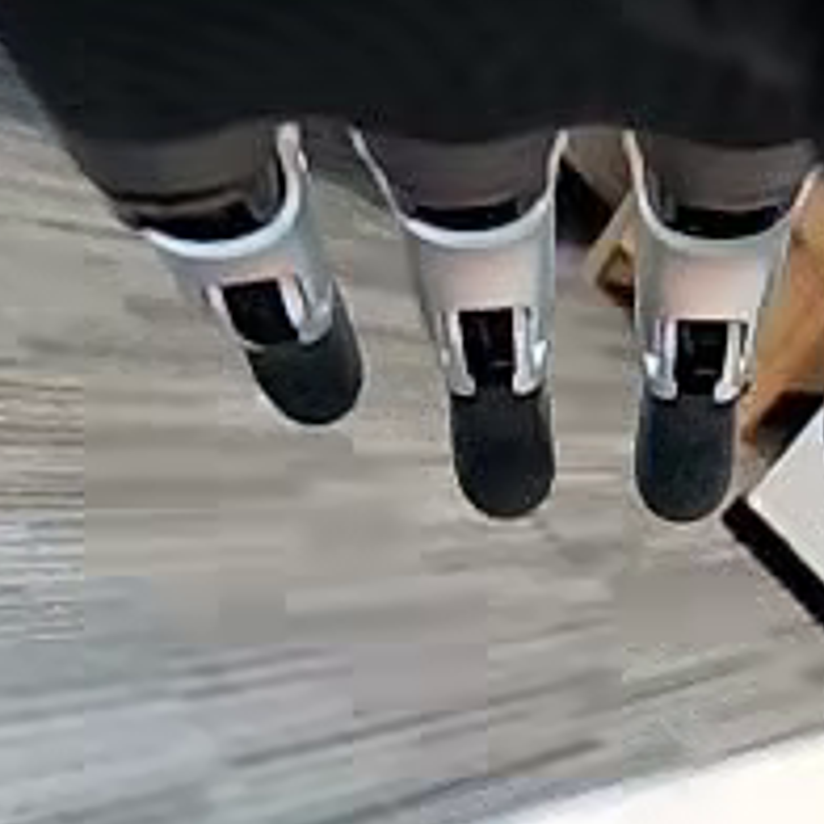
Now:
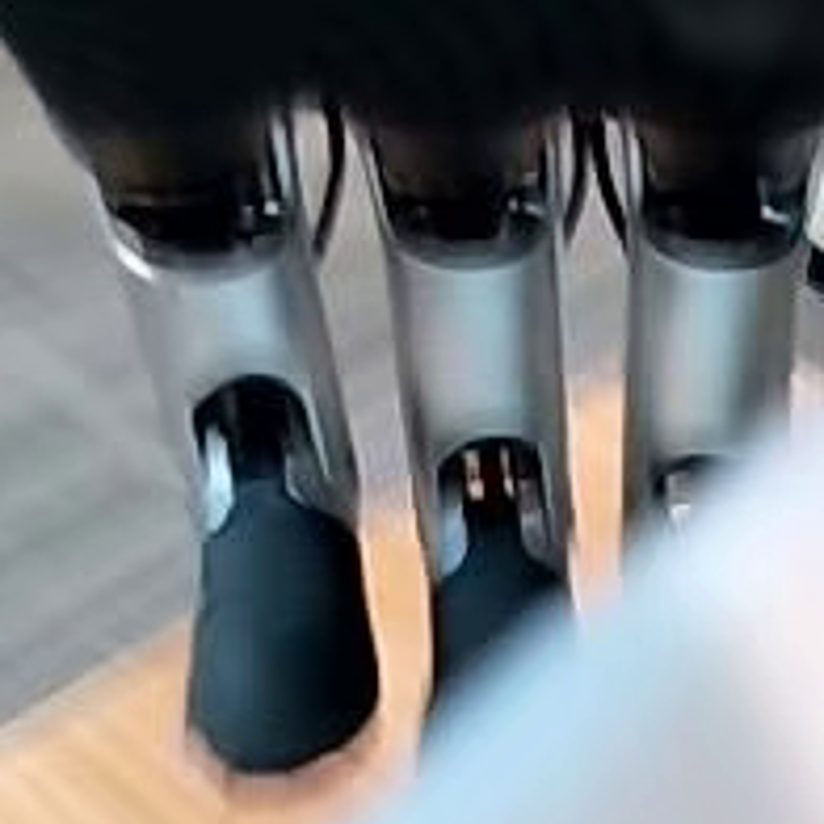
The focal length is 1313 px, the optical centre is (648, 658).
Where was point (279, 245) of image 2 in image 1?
on the gripper
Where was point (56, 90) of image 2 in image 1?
on the gripper
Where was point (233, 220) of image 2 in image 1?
on the gripper
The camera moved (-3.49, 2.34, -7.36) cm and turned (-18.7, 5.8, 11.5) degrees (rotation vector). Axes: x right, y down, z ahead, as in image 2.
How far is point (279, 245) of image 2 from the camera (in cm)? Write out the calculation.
Match in image 1: it moves with the camera, so can't triangulate
Depth ≈ 10.9 cm
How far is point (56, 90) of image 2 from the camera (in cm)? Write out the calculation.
Match in image 1: it moves with the camera, so can't triangulate
Depth ≈ 7.0 cm
